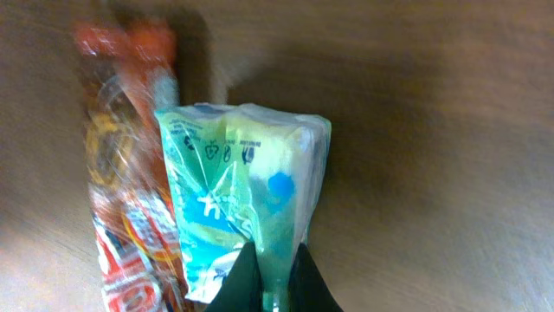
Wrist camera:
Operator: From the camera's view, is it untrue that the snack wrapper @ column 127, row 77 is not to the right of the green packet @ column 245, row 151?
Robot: No.
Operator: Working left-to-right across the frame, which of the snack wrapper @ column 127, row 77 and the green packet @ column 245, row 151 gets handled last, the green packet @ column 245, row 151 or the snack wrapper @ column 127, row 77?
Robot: The green packet.
